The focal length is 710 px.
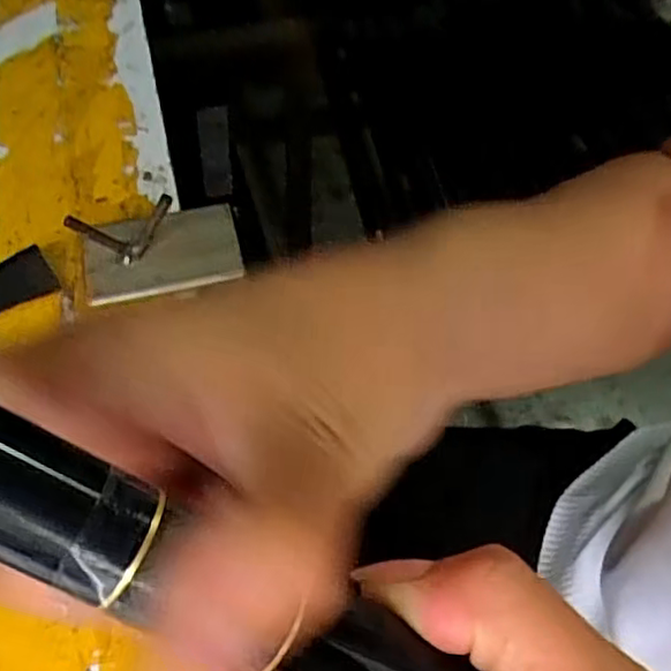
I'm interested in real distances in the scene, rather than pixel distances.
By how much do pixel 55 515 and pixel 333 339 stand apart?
2.88 inches

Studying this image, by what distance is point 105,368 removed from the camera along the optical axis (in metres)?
0.14

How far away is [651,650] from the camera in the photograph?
28.9 centimetres

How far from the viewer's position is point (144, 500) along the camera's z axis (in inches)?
4.65

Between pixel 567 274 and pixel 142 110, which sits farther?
pixel 142 110

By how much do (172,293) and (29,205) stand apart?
0.11m

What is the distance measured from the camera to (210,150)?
4.091 ft

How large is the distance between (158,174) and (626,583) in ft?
1.09

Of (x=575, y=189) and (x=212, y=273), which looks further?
(x=212, y=273)

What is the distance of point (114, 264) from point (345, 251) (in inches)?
9.56

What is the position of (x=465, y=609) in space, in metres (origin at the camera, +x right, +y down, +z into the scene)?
(0.024, 0.051, 0.132)

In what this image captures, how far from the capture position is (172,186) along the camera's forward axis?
1.382 feet

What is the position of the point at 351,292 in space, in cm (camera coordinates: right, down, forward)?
(0.4, -1.0, 16.8)

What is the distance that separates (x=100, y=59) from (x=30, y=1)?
0.10 metres

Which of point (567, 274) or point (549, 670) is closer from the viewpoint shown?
point (549, 670)

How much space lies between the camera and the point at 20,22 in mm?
510

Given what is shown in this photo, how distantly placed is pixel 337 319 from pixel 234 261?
0.768ft

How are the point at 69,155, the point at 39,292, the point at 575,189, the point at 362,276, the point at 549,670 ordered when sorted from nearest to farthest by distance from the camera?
1. the point at 549,670
2. the point at 362,276
3. the point at 575,189
4. the point at 39,292
5. the point at 69,155

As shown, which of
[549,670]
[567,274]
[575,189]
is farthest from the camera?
[575,189]

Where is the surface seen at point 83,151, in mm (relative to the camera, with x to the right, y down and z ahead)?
(-155, -113, 438)

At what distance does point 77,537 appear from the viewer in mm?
111

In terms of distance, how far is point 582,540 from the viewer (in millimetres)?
390

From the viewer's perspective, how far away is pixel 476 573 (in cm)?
13.5
